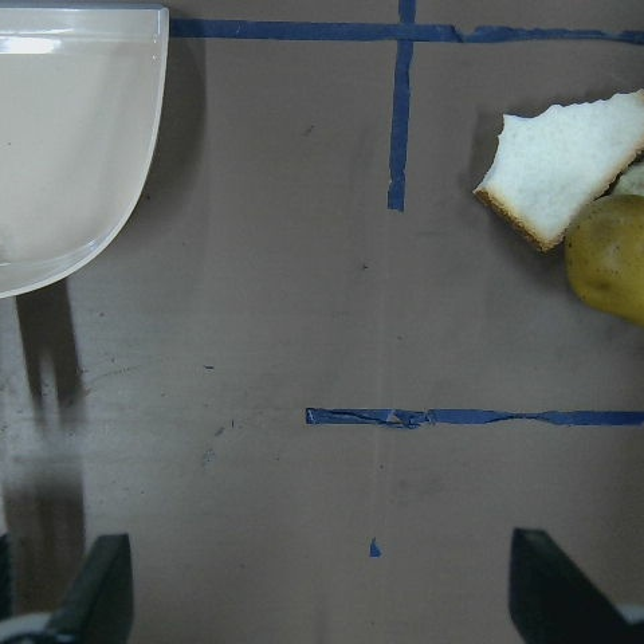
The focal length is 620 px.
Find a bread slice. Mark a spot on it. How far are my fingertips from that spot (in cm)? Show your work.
Where the fingertips would meet: at (317, 551), depth ≈ 16.0 cm
Bread slice: at (558, 157), depth ≈ 37.2 cm
Forward = object depth - fingertip depth = 37.2 - 16.0 = 21.2 cm
Right of the fingertips ≈ 15.9 cm
Down from the fingertips ≈ -15.7 cm
Straight-line distance = √(forward² + right² + down²) = √(21.2² + 15.9² + (-15.7)²) = 30.8 cm
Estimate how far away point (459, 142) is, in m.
0.383
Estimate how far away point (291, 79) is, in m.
0.374
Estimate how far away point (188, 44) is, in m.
0.370
